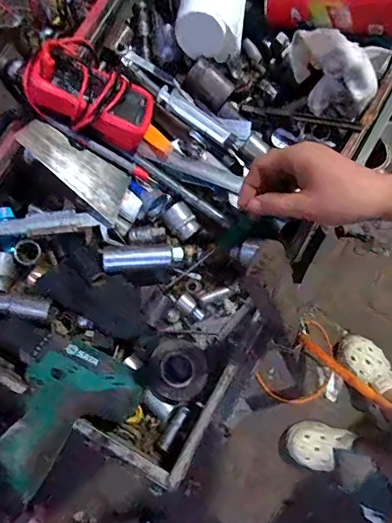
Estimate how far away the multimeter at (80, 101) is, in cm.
46.1
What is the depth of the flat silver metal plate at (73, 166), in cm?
46.1
